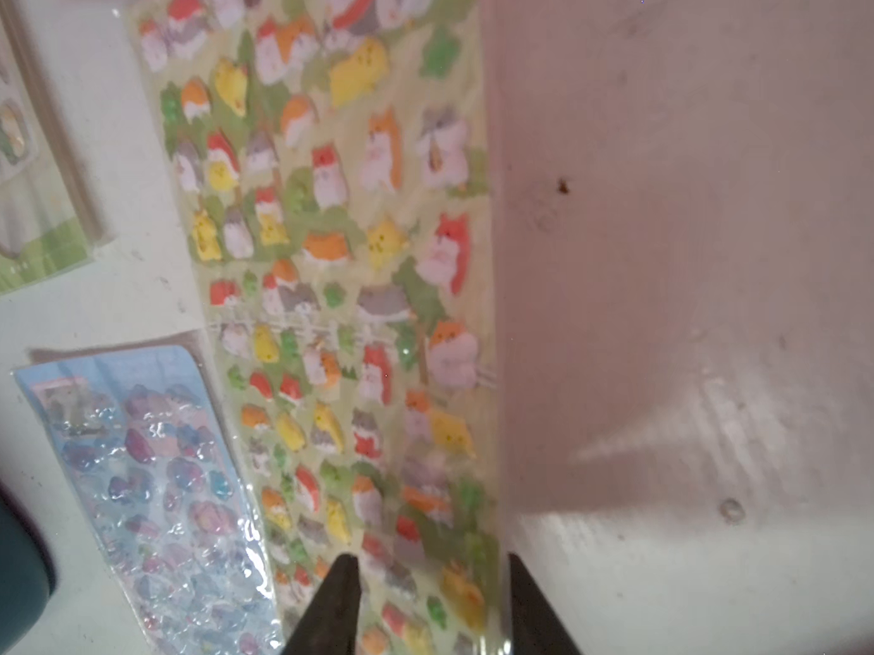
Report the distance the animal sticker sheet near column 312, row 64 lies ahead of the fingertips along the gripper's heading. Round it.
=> 4 cm.
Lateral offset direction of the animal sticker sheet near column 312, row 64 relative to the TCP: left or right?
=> Left.
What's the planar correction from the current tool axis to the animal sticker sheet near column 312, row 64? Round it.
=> Left by 2 cm / up by 10 cm.
